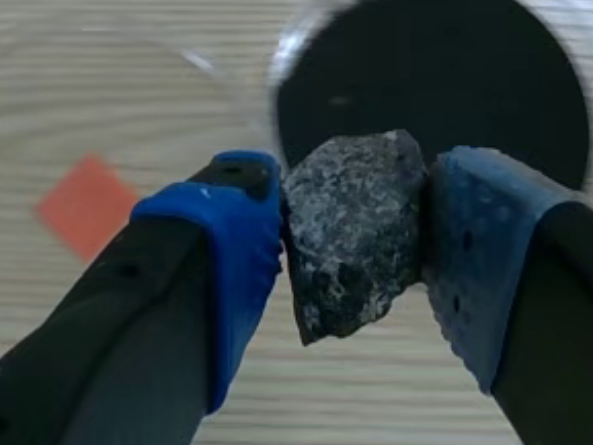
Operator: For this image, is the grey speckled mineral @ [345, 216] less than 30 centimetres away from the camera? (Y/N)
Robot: Y
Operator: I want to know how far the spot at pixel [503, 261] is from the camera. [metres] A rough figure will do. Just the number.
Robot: 0.12
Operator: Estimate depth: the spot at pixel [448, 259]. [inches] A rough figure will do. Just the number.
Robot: 5
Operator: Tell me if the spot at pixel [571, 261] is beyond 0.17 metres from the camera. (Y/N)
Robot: N
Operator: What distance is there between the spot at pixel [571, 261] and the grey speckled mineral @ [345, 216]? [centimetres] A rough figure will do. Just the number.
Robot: 4
